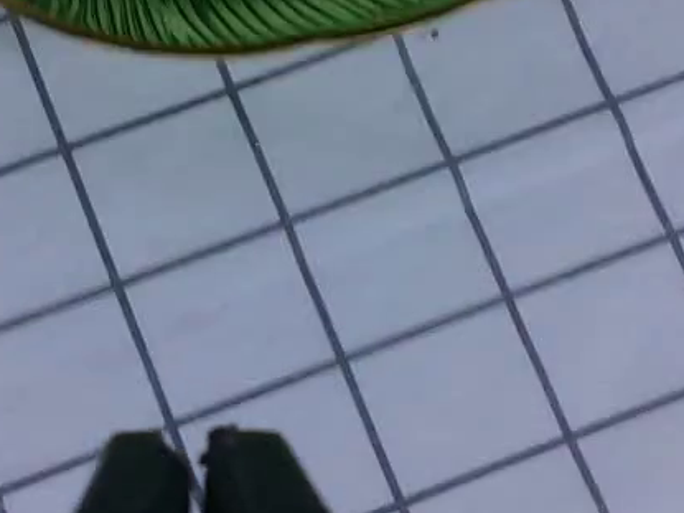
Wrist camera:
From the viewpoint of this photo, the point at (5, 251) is 37.6 cm away.
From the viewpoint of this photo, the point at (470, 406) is 39.8 cm away.
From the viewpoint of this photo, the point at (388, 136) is 40.2 cm away.
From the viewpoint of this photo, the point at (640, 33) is 42.3 cm away.
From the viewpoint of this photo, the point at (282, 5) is 37.8 cm away.
